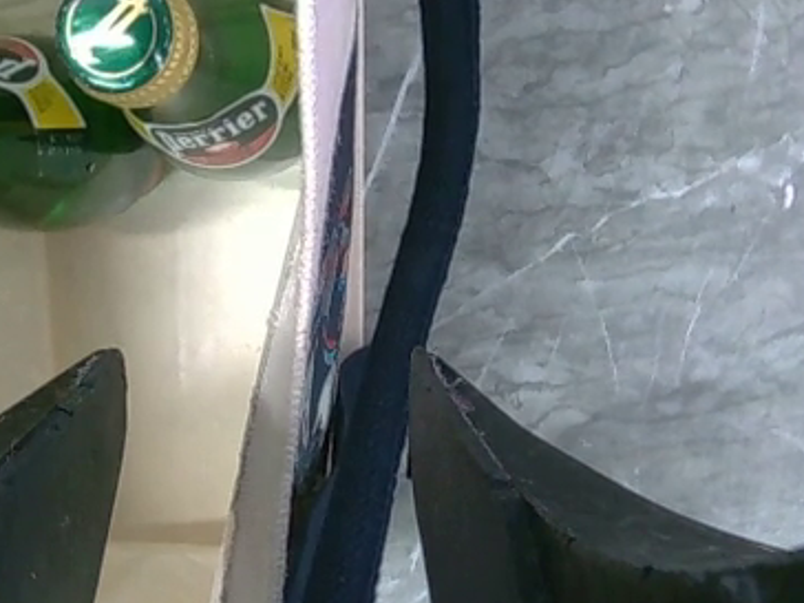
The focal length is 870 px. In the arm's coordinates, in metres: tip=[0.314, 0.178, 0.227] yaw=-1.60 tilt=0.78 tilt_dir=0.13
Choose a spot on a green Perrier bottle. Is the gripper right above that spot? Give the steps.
Green Perrier bottle: pixel (195, 54)
Going straight down, the gripper lands at: (365, 252)
Offset right in the image: about -0.023 m
Offset up in the image: about 0.059 m
Image right, in the arm's axes = (cos(yaw), sin(yaw)) = (cos(-1.60), sin(-1.60)) = (-0.029, -1.000)
Image up, in the arm's axes = (-sin(yaw), cos(yaw)) = (1.000, -0.029)
Move = offset right * image right + offset up * image up = -0.023 * (-0.029, -1.000) + 0.059 * (1.000, -0.029) = (0.060, 0.021) m
New position = tip + move = (0.314, 0.178) + (0.060, 0.021) = (0.374, 0.199) m
Length of the move = sqrt(0.060^2 + 0.021^2) = 0.064 m
Lined up (within 0.02 m)? 0.064 >= 0.02, so no
